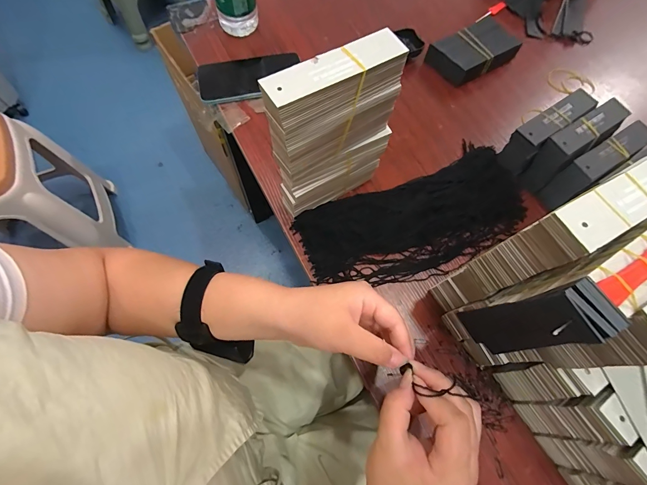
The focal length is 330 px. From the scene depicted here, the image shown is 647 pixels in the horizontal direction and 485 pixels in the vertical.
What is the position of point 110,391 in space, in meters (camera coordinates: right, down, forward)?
(-0.130, 0.091, 0.204)

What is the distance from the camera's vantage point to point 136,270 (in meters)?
0.331

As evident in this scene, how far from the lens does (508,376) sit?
357 millimetres

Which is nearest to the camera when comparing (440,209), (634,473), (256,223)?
(634,473)

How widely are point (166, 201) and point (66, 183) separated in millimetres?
329

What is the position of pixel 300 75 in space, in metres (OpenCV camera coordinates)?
(-0.018, -0.133, 0.266)

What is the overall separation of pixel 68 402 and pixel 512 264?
31.4 centimetres

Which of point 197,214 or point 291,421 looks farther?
point 197,214

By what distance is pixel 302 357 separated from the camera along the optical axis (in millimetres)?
490

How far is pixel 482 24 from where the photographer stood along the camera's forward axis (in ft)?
1.882

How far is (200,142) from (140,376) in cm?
121.7

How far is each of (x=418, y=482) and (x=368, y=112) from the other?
308 mm

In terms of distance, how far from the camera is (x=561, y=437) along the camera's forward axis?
325mm

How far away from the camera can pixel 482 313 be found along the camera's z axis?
0.883 ft

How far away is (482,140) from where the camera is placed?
0.533m

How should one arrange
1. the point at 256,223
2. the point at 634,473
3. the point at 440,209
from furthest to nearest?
1. the point at 256,223
2. the point at 440,209
3. the point at 634,473

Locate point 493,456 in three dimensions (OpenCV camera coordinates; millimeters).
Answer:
(179, 225, 350)

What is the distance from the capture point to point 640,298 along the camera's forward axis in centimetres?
20.1

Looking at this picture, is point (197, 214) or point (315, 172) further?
point (197, 214)

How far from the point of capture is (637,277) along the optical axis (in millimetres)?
203

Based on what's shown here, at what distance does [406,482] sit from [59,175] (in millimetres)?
1379

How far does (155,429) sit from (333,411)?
375mm
